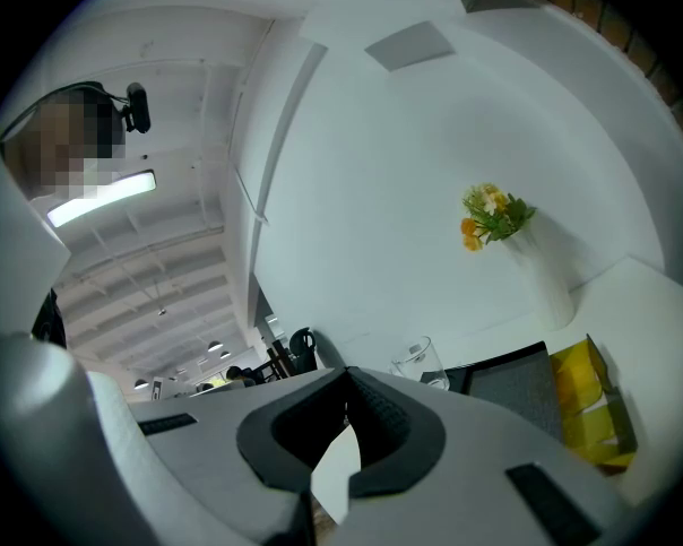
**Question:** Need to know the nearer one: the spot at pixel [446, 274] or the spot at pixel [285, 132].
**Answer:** the spot at pixel [446, 274]

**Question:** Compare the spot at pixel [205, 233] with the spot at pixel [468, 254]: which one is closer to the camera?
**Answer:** the spot at pixel [468, 254]

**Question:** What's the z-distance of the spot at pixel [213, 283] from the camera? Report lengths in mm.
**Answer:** around 3523 millimeters

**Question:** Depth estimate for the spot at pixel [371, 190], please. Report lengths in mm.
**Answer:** around 565 millimeters

